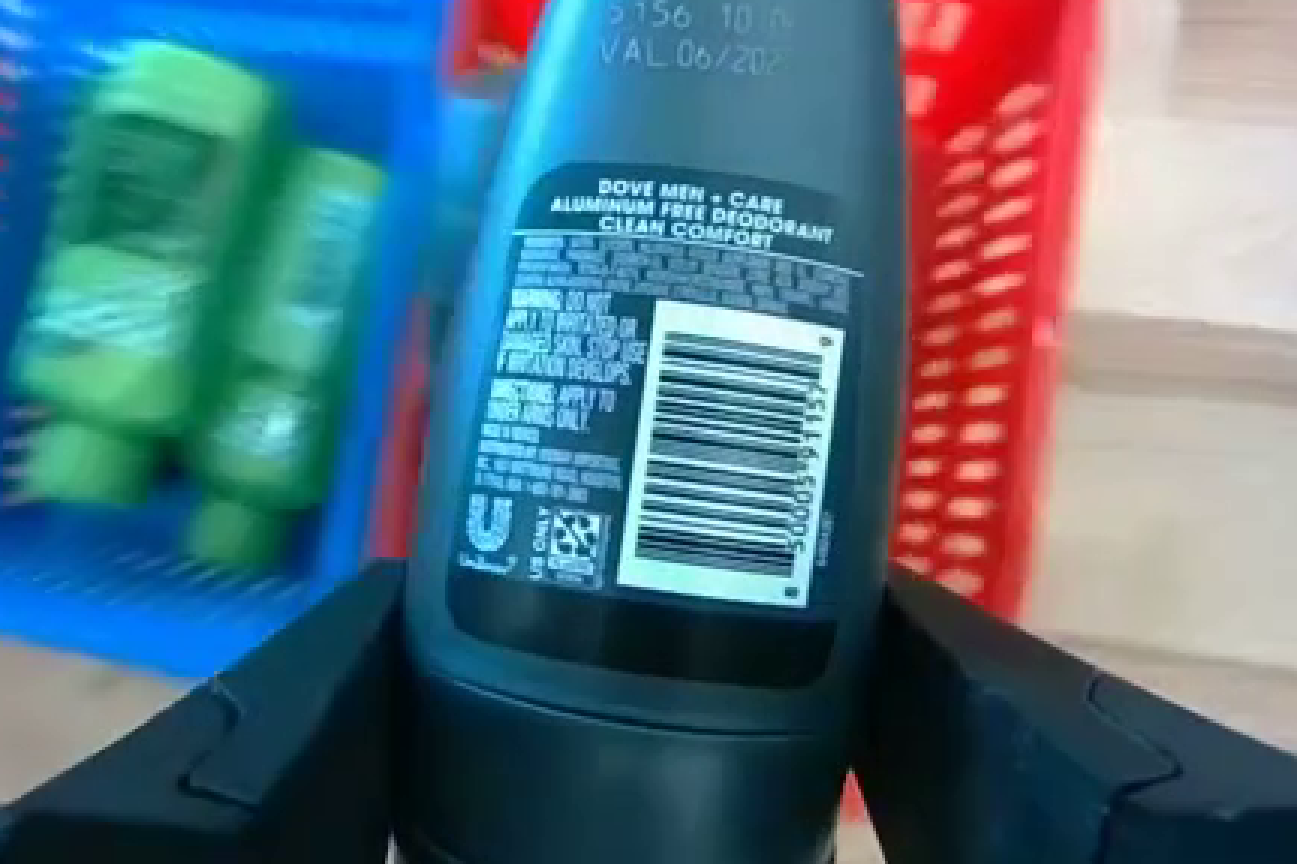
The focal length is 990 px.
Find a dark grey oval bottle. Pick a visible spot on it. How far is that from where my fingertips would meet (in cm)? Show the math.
Where the fingertips would meet: at (641, 611), depth ~ 10.9 cm
Dark grey oval bottle: at (648, 567), depth ~ 7.9 cm
Forward = object depth - fingertip depth = 7.9 - 10.9 = -3.0 cm
Right of the fingertips ~ -0.2 cm
Down from the fingertips ~ -0.9 cm
Straight-line distance = sqrt(forward**2 + right**2 + down**2) = sqrt((-3.0)**2 + (-0.2)**2 + (-0.9)**2) = 3.1 cm
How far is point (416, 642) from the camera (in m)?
0.088
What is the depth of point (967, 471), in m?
0.182
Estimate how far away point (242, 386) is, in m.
0.217
